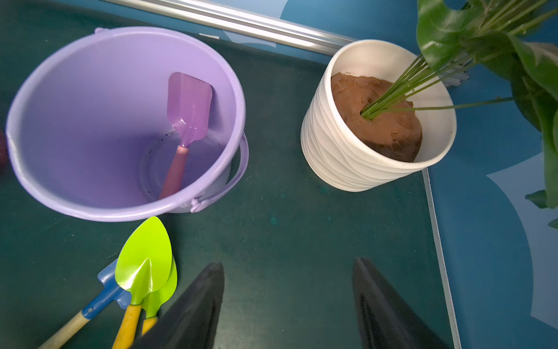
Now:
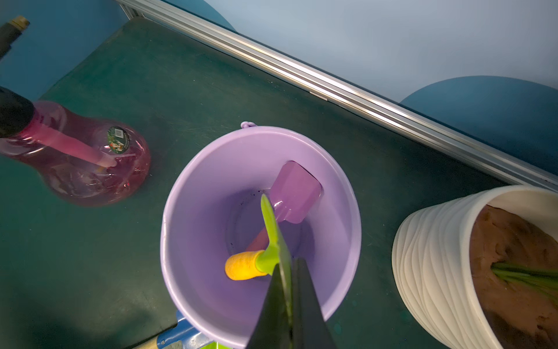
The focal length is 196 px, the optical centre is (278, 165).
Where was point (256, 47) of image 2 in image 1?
out of view
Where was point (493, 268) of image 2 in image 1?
[361, 113]
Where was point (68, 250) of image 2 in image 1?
out of view
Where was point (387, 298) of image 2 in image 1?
[308, 183]
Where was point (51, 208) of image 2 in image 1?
out of view
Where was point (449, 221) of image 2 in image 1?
[321, 82]
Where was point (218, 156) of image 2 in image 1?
[75, 68]
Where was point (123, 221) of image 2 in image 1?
out of view
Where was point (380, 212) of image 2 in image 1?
[288, 120]
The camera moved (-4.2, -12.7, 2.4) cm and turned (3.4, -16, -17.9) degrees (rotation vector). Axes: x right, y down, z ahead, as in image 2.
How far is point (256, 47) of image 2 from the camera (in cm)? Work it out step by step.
Same point in image 1: out of view, so can't triangulate
Estimated depth: about 43.5 cm
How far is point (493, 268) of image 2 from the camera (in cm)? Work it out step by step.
Same point in image 1: (361, 113)
Lens distortion: small, but non-square pixels can throw off triangulation
Estimated depth: about 25.3 cm
